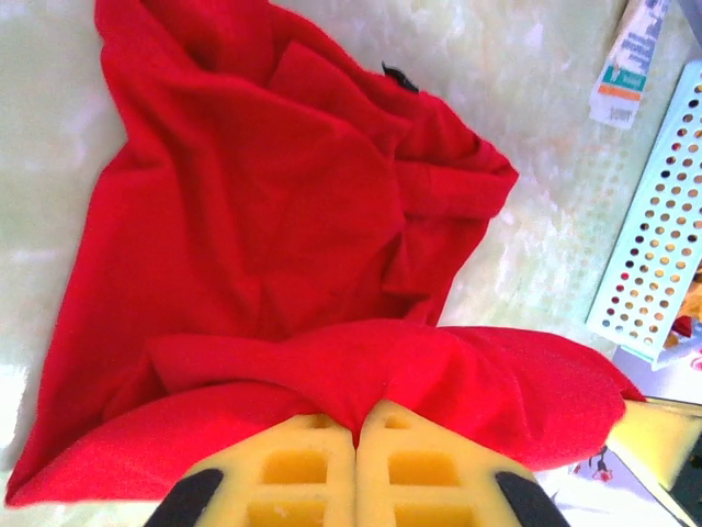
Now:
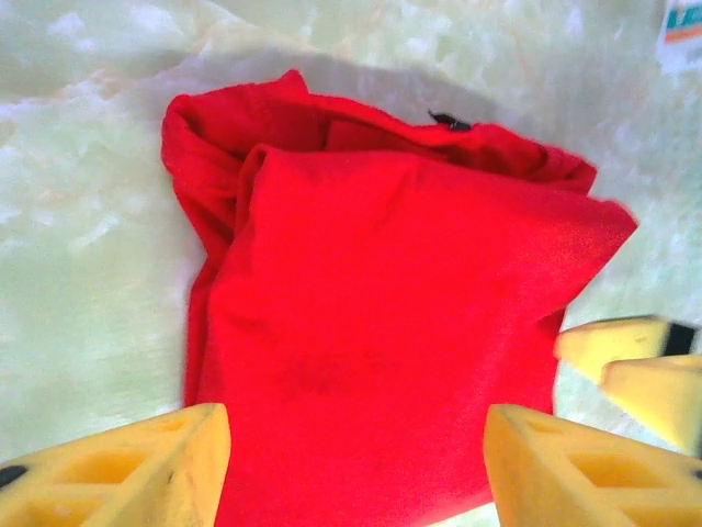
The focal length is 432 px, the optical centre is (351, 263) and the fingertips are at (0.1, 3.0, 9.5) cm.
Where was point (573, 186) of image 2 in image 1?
[495, 182]
